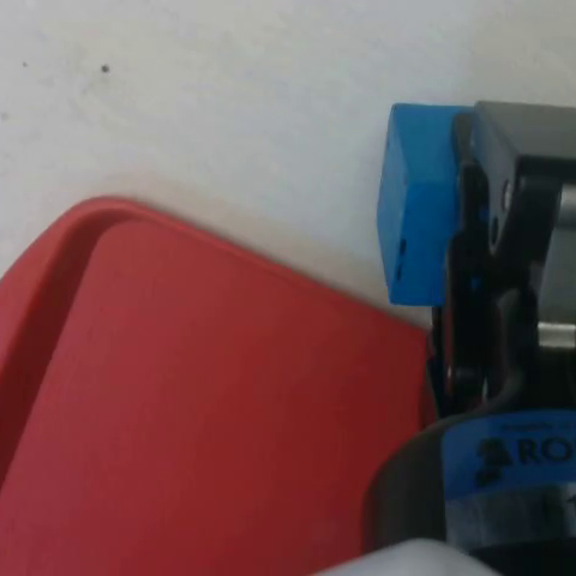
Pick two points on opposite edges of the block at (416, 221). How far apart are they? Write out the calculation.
Real span ≈ 7.5 cm
Opposite edges: (409, 305), (426, 106)
Apparent span = √((426 - 409)² + (305 - 106)²) = 200 px
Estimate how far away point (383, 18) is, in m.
0.28
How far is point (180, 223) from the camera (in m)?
0.30
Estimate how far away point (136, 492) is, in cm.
37.7
